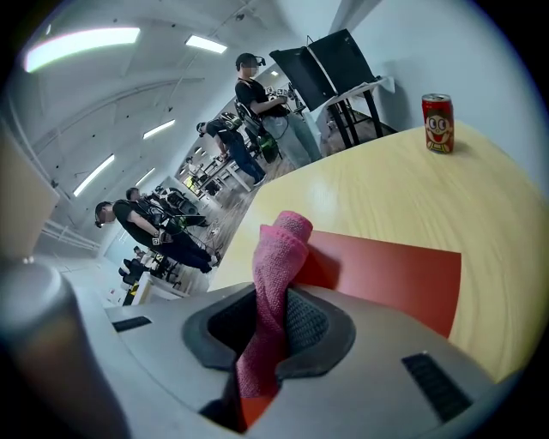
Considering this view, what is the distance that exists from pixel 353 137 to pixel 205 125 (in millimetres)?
2447

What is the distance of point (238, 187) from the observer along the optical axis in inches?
132.32

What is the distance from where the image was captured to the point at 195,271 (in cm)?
192.6

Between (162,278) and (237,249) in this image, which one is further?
(162,278)

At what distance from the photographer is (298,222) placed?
10.5 centimetres

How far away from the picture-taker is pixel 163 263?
220.8 cm

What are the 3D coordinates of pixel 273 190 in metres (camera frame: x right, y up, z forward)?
(-0.001, 0.073, 0.372)

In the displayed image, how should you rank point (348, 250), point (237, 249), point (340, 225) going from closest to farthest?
point (348, 250) < point (340, 225) < point (237, 249)

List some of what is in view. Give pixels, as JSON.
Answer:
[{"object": "bench", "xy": [404, 197]}, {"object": "red drink can", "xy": [437, 123]}]

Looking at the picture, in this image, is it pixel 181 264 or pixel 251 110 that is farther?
pixel 181 264

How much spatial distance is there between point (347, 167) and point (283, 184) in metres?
0.174

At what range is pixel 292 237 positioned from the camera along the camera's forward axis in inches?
3.80

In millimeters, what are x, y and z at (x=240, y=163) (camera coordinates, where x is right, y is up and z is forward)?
(-625, 999, 2323)

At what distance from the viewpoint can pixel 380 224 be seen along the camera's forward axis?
132 millimetres

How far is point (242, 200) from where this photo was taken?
2.620m

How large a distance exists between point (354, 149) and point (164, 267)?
3477 mm

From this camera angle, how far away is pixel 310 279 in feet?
0.372

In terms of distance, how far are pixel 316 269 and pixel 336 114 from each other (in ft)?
5.065
